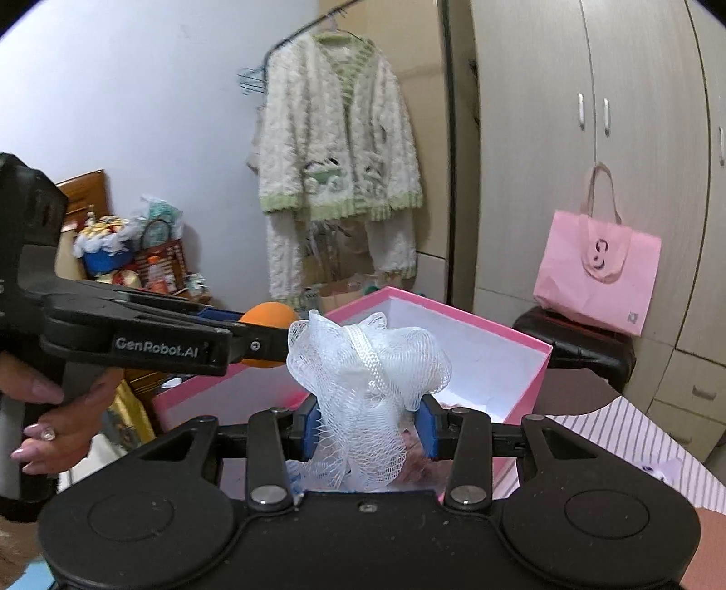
<question>nearer the camera? the surface at [565, 348] or the surface at [124, 133]</question>
<answer>the surface at [565, 348]</answer>
<question>Report the depth value at the surface at [212, 137]. Roughly is fine. Say it as you would aloud.</question>
<answer>forty-seven inches</answer>
<question>How far off is the surface at [289, 245] from whoever took this picture? Roughly is fine. Say it as you would aloud.</question>
<answer>forty-one inches</answer>
<question>Under 81 inches from the camera, the surface at [233, 86]? (yes/no)</question>
<answer>yes</answer>
<question>What is the distance between the camera and the surface at [528, 108]? Roughly is fine. Say it as you would aloud.</question>
<answer>twenty-nine inches</answer>
<question>At what distance from the camera does the surface at [463, 207] appear? Roughly is fine. Say it as you would aloud.</question>
<answer>forty-eight inches</answer>
